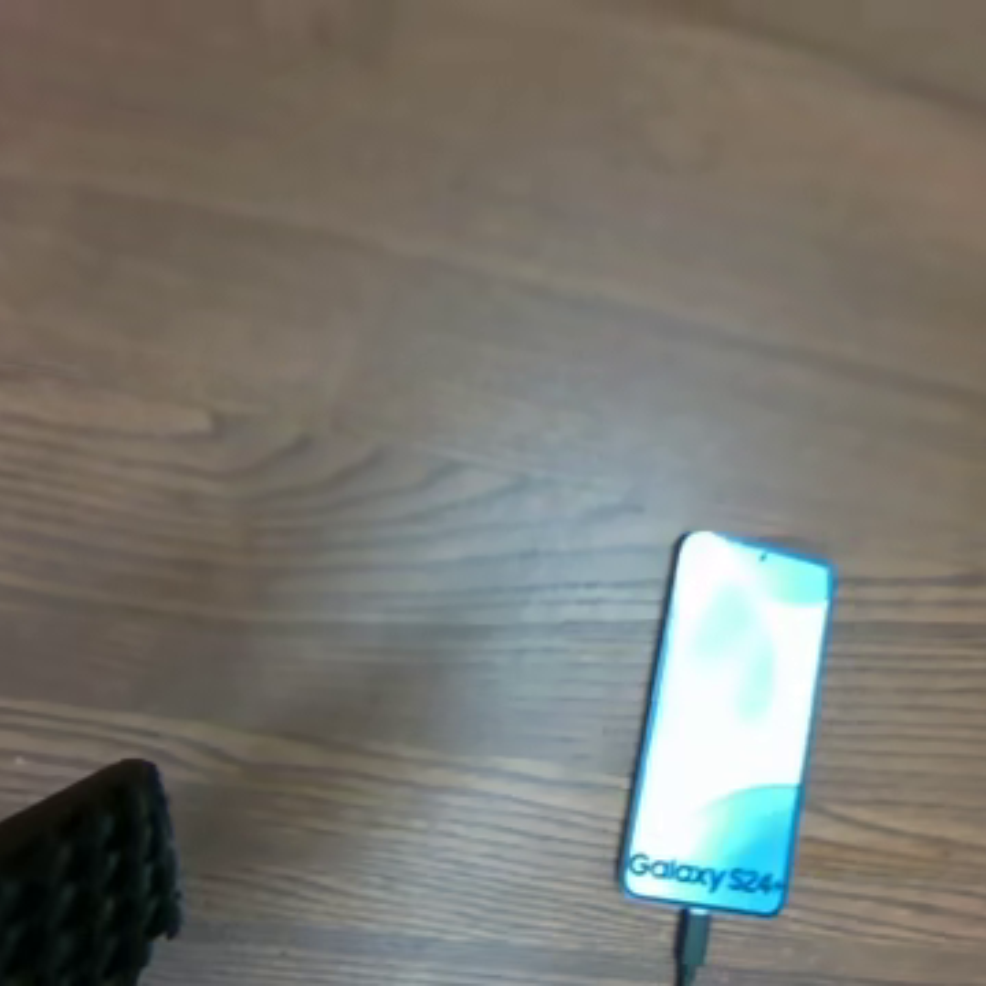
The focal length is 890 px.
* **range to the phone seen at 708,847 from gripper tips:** 0.310 meters.
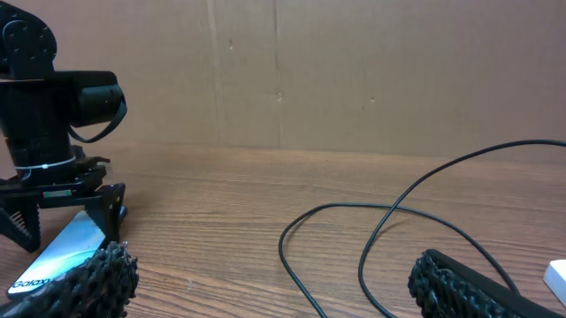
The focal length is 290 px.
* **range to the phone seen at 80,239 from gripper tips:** 0.402 meters.
